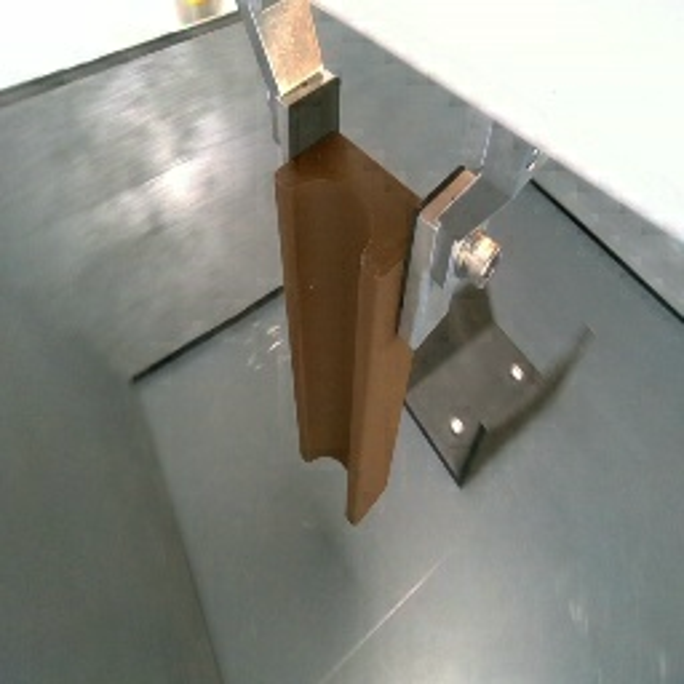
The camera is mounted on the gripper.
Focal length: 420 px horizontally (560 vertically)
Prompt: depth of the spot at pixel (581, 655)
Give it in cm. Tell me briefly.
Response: Approximately 28.9 cm.

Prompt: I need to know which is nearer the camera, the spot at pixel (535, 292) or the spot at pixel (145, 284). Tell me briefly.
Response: The spot at pixel (145, 284) is closest.

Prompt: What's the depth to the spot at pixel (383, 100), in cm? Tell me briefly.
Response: 47.0 cm or so.

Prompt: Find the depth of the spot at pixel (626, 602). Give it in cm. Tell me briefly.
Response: The depth is 30.5 cm.

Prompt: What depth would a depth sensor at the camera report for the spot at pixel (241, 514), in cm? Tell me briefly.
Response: Approximately 33.7 cm.

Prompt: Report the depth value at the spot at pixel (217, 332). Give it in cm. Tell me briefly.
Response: About 42.3 cm.

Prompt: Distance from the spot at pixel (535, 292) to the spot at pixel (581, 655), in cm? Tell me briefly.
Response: Approximately 26.3 cm.

